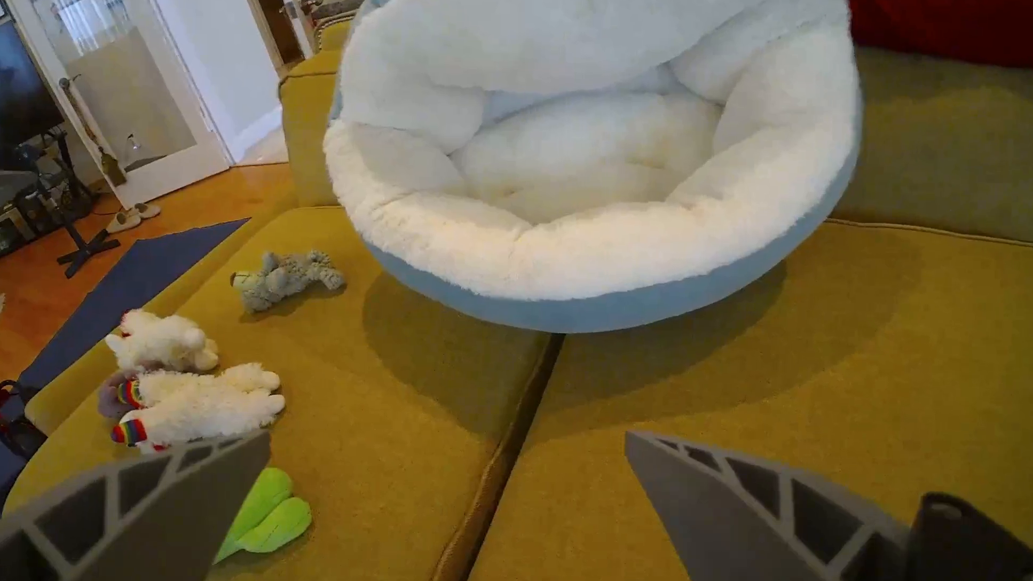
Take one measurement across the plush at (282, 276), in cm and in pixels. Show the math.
Physical size ≈ 12.2 cm
Endpoints: (238, 288), (331, 263)
Size in pixels = √((331 − 238)² + (288 − 263)²) = 96 px
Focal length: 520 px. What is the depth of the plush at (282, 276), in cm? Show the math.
Depth = focal length × physical size ÷ size in pixels = 520 × 12.2 ÷ 96 = 66.1 cm
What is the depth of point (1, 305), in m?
2.80
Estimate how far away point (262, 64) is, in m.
3.71
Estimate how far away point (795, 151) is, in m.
0.39
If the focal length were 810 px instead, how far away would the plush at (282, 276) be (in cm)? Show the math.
Depth = focal length × physical size ÷ size in pixels = 810 × 12.2 ÷ 96 = 102.9 cm
